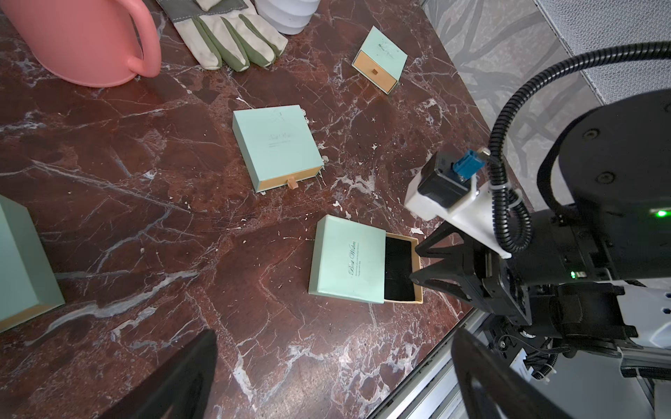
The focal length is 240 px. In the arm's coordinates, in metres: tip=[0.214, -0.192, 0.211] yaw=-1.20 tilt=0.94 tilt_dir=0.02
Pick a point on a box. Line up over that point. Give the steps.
Box: at (273, 136)
Spot straight below the gripper: (257, 324)
Error right in the picture ≈ -0.011 m, after correcting for the viewing angle (in raw pixels, the point is right of the landing spot)
Error up in the picture ≈ 0.209 m
Picture right, in the arm's axes = (cos(yaw), sin(yaw)) = (cos(-1.20), sin(-1.20)) = (0.362, -0.932)
Picture up, in the arm's axes = (-sin(yaw), cos(yaw)) = (0.932, 0.362)
Move = error right × picture right + error up × picture up = -0.011 × (0.362, -0.932) + 0.209 × (0.932, 0.362) = (0.191, 0.086) m
Target = tip + move = (0.214, -0.192) + (0.191, 0.086) = (0.405, -0.106) m
Length of the move = √(0.191² + 0.086²) = 0.209 m
Lined up before moving (within 0.02 m)? 0.209 ≥ 0.02, so no
